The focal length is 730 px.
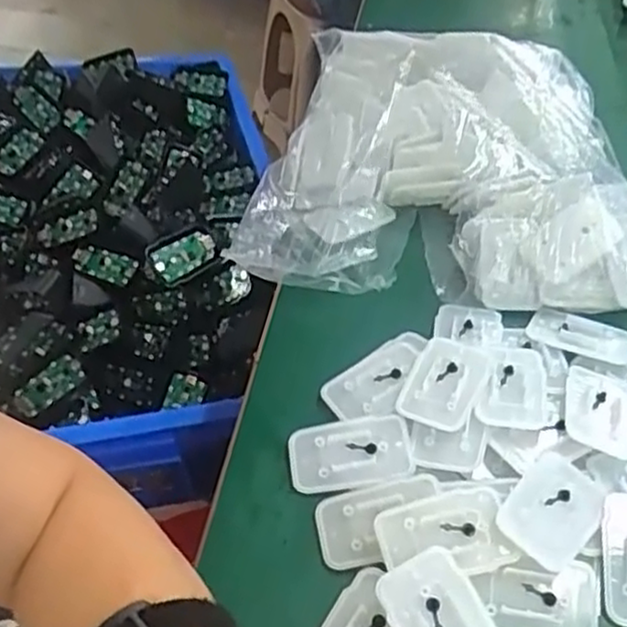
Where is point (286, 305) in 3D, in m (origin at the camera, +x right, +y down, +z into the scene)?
(-0.019, -0.006, 0.531)

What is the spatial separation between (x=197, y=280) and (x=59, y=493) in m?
0.374

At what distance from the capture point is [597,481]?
1.302 ft

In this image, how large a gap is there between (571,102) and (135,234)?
40.6cm

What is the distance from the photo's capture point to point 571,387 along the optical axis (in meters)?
0.444

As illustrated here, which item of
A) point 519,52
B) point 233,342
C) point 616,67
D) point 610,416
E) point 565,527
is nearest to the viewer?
point 565,527

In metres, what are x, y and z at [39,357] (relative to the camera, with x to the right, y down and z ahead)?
(-0.232, 0.038, 0.628)

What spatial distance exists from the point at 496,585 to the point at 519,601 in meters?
0.013

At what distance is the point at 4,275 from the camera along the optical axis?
0.700 m

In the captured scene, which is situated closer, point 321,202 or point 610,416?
point 610,416

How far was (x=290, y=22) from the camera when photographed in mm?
1483

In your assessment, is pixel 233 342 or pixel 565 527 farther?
pixel 233 342

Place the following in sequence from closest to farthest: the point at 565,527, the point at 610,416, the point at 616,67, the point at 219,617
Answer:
the point at 219,617
the point at 565,527
the point at 610,416
the point at 616,67

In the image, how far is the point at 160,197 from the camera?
2.543ft

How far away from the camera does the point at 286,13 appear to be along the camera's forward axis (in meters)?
1.482

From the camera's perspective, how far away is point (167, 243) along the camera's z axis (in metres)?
0.697

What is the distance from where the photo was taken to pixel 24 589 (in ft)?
1.092

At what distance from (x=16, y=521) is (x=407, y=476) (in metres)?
0.198

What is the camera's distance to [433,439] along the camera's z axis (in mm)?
416

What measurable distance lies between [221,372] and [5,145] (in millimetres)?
345

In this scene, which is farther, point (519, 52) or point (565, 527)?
point (519, 52)

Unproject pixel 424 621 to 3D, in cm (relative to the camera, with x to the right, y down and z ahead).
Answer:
(5.2, 14.4, 33.3)

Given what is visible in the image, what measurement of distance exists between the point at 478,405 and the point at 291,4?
121.3 centimetres
